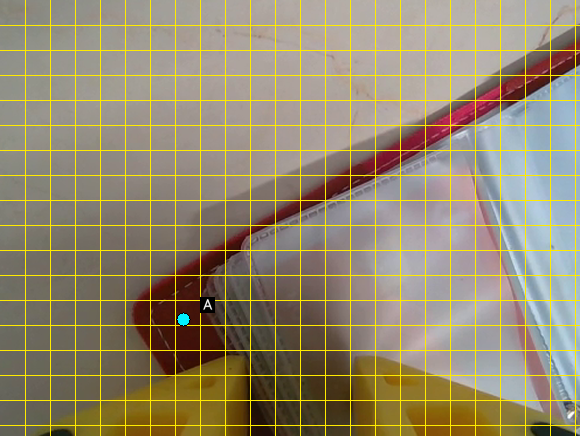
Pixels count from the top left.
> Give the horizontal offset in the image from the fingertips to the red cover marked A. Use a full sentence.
The left/right displacement of the red cover marked A relative to the tool tip is 2.4 centimeters left.
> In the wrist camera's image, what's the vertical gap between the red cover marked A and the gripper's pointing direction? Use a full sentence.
In end-effector coordinates, the vertical delta from the gripper's pointing axis to the red cover marked A is 1.2 centimeters up.
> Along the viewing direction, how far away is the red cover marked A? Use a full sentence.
In this image, the depth of the red cover marked A is roughly 9.2 centimeters.
